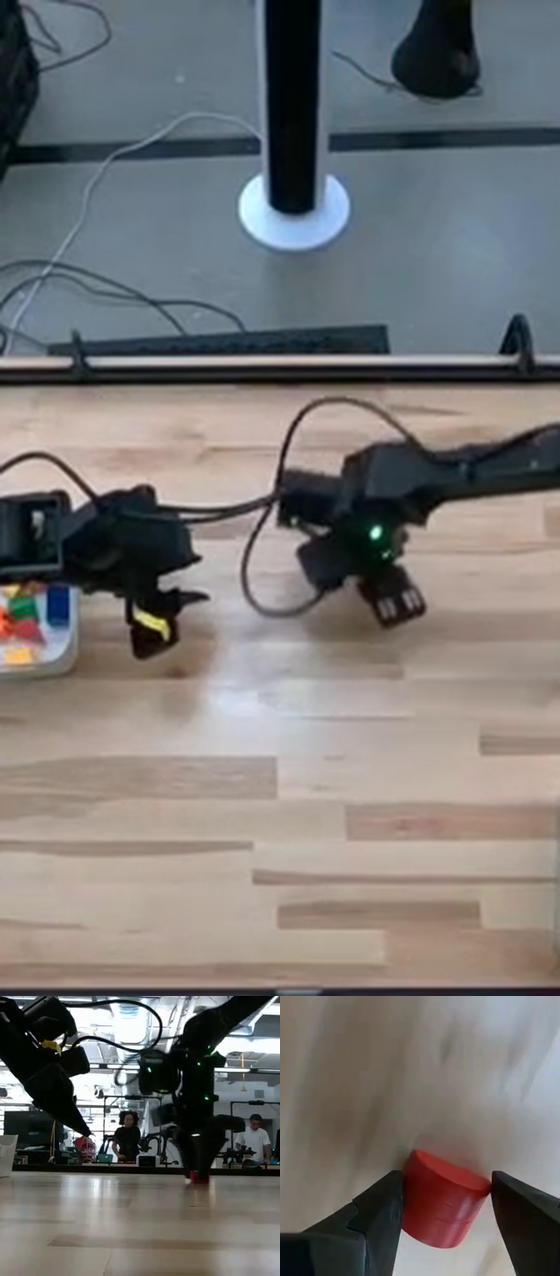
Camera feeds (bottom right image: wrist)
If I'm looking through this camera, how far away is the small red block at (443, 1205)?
0.10 m.
